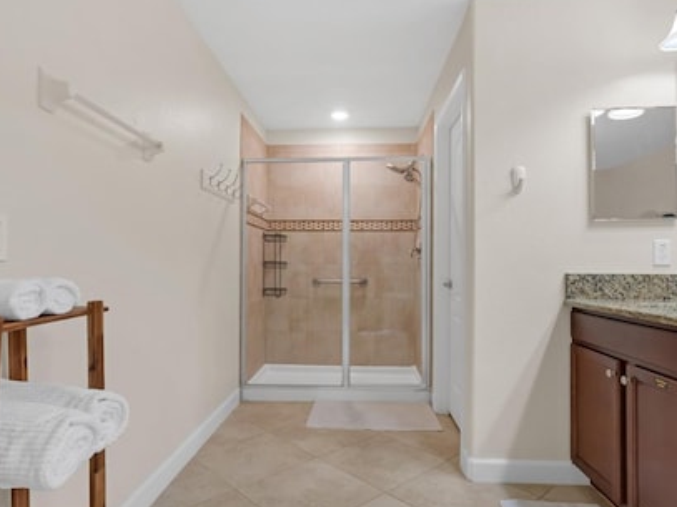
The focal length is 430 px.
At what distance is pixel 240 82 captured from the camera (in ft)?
10.4

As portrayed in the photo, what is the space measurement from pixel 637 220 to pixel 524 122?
72 cm

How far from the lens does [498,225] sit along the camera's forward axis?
2.09 m

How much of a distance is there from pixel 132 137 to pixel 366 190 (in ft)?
7.51

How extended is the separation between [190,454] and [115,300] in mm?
1116

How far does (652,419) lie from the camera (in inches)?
56.1

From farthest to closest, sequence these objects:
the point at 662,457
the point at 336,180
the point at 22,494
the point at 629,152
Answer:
the point at 336,180, the point at 629,152, the point at 662,457, the point at 22,494

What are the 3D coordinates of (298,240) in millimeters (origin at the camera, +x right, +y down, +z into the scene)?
(-362, -114, 3920)

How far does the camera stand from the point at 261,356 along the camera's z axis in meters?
3.77

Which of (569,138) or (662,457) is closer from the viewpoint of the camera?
(662,457)

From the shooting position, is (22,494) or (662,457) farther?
(662,457)

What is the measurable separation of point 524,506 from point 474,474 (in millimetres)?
274

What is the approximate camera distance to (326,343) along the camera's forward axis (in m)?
3.76

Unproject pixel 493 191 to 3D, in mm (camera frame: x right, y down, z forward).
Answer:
(761, -298, 2101)

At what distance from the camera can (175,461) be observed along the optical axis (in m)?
2.07

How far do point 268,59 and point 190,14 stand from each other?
60 centimetres

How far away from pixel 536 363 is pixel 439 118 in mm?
1748

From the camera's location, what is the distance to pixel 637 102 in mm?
2089

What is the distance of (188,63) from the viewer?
235 centimetres

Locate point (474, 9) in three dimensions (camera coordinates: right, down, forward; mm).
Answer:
(672, -1196, 2139)

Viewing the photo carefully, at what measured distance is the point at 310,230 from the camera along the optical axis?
389 centimetres

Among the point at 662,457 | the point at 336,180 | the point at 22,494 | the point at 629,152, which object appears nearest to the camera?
the point at 22,494

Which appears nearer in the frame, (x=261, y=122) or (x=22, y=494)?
(x=22, y=494)
